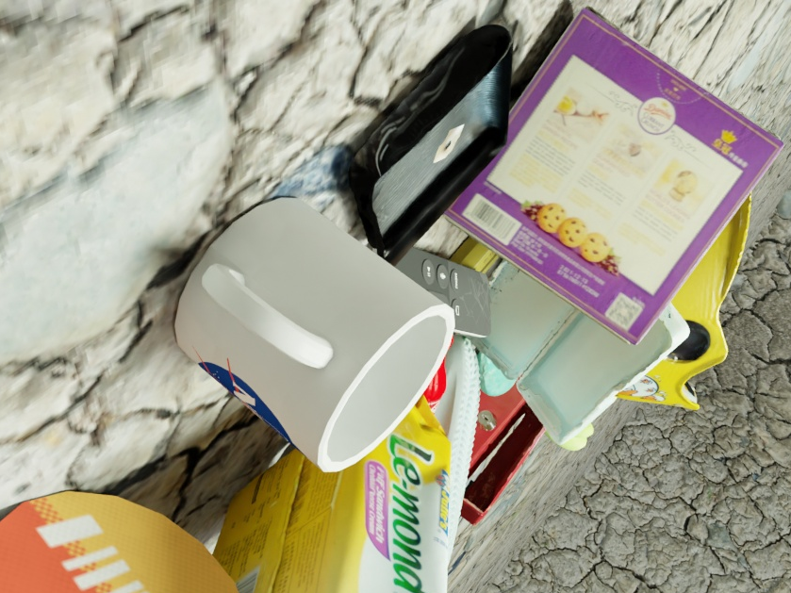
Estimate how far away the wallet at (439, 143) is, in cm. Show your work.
Opposite edges: (511, 41), (360, 218)
Real span parallel to the image plane ≈ 12.2 cm
Span in pixels = √((511 − 360)² + (218 − 41)²) = 233 px
Focal length ≈ 870 px
Depth = focal length × real span ÷ span in pixels = 870 × 12.2 ÷ 233 = 45.6 cm
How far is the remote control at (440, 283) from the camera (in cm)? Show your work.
Opposite edges: (412, 248), (489, 334)
Real span parallel to the image plane ≈ 7.3 cm
Span in pixels = √((489 − 412)² + (334 − 248)²) = 115 px
Depth = focal length × real span ÷ span in pixels = 870 × 7.3 ÷ 115 = 55.2 cm
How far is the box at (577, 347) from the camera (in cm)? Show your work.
Opposite edges: (541, 422), (672, 305)
Real span parallel to the image plane ≈ 13.1 cm
Span in pixels = √((672 − 541)² + (422 − 305)²) = 176 px
Depth = focal length × real span ÷ span in pixels = 870 × 13.1 ÷ 176 = 64.8 cm
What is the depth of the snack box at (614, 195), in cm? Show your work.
Opposite edges: (685, 77), (541, 283)
Real span parallel to the image plane ≈ 15.2 cm
Span in pixels = √((685 − 541)² + (283 − 77)²) = 251 px
Depth = focal length × real span ÷ span in pixels = 870 × 15.2 ÷ 251 = 52.7 cm
